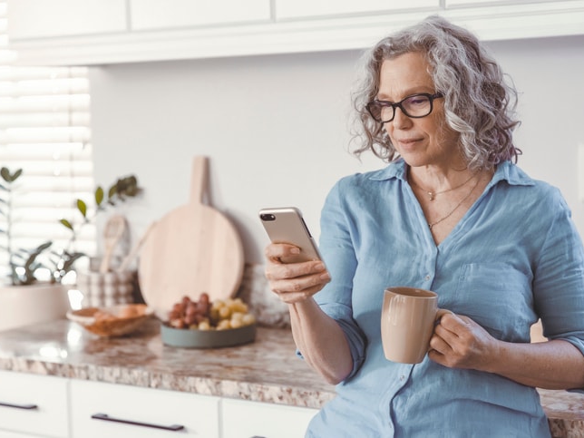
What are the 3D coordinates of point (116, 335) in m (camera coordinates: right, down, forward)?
(-0.45, 0.29, 2.15)

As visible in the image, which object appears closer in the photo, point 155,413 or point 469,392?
point 469,392

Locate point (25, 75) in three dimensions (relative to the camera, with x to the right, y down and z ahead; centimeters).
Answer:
(-83, -45, 263)

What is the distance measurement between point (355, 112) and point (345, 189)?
0.14m

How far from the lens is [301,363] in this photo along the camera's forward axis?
74.5 inches

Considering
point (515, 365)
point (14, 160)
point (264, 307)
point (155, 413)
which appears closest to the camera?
point (515, 365)

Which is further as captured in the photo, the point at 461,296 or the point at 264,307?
the point at 264,307

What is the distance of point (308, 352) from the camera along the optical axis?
1.43 m

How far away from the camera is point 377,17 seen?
1.77 meters

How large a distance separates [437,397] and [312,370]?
1.58 feet

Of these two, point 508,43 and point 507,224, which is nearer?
point 507,224

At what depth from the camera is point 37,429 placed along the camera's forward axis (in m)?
1.99

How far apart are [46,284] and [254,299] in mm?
618

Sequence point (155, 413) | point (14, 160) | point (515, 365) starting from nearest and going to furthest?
point (515, 365) → point (155, 413) → point (14, 160)

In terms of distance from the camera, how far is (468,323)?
1323 mm

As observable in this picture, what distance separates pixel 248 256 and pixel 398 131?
39.5 inches

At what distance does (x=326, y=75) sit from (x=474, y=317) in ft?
3.20

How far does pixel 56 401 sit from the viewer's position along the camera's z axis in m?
1.96

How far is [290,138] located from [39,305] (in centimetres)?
85

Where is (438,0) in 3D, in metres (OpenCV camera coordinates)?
(0.30, -0.44, 1.70)

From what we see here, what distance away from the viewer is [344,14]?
1.80m

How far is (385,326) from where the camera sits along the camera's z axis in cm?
130

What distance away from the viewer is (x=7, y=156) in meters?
2.71
